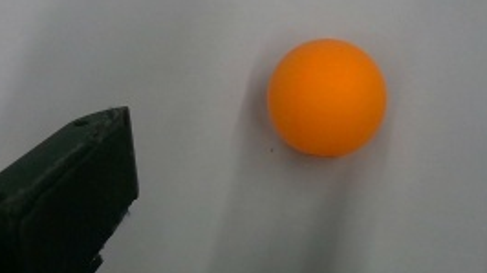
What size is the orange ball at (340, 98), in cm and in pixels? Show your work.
True size ≈ 3.8 cm
Edge pixels: (268, 98), (385, 98)
Size in the image = 385 - 268 = 117 px
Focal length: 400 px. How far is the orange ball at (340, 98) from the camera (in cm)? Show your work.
Depth = focal length * true size / size in the image = 400 * 3.8 / 117 = 13.0 cm
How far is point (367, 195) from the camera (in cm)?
15.3
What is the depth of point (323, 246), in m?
0.148
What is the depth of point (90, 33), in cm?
16.0
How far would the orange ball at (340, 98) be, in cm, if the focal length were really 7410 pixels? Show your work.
Depth = focal length * true size / size in the image = 7410 * 3.8 / 117 = 240.7 cm
